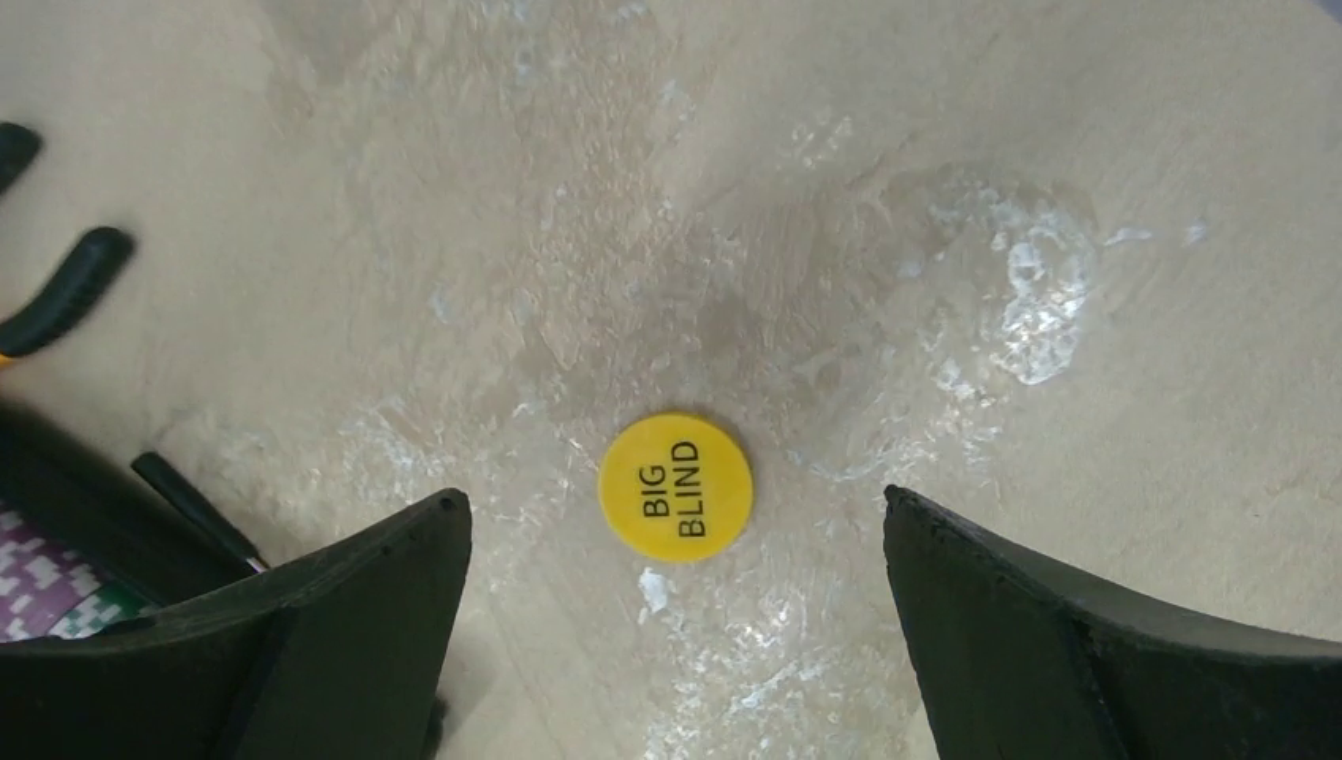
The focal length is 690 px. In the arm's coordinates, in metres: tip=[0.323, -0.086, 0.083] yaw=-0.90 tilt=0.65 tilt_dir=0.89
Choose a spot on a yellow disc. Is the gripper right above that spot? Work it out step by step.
Yellow disc: at (673, 482)
Spot straight below the gripper: (713, 435)
Offset right in the picture ≈ -0.012 m
Offset up in the picture ≈ -0.016 m
Picture right, in the arm's axes = (cos(yaw), sin(yaw)) = (cos(-0.90), sin(-0.90)) = (0.622, -0.783)
Picture up, in the arm's axes = (-sin(yaw), cos(yaw)) = (0.783, 0.622)
Move = offset right × picture right + offset up × picture up = -0.012 × (0.622, -0.783) + (-0.016) × (0.783, 0.622) = (-0.020, -0.001) m
New position = tip + move = (0.323, -0.086) + (-0.020, -0.001) = (0.303, -0.087) m
Distance to move = √((-0.020)² + (-0.001)²) = 0.02002 m
Lined up (within 0.02 m)? 0.02002 ≥ 0.02, so no
